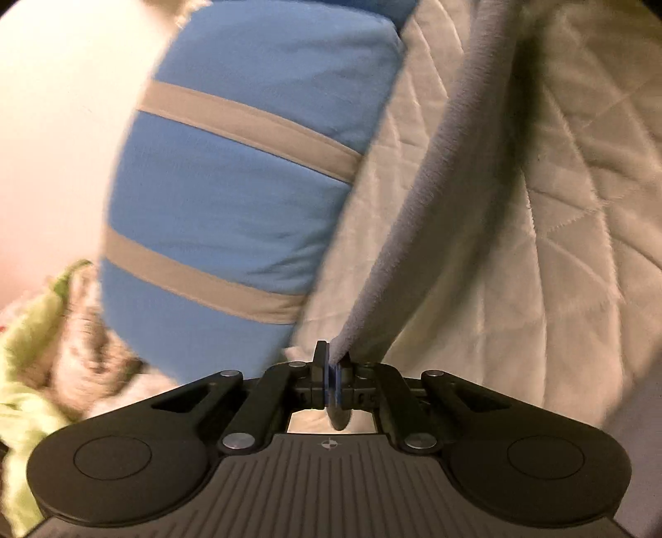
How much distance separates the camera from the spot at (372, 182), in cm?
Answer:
approximately 33 centimeters
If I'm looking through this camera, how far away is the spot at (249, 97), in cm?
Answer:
approximately 30 centimeters
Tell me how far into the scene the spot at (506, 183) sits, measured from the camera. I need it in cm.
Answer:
approximately 16 centimeters
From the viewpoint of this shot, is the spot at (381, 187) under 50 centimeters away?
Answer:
yes
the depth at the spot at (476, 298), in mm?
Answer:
approximately 178 millimeters
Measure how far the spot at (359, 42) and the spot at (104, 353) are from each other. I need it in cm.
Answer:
approximately 63 centimeters
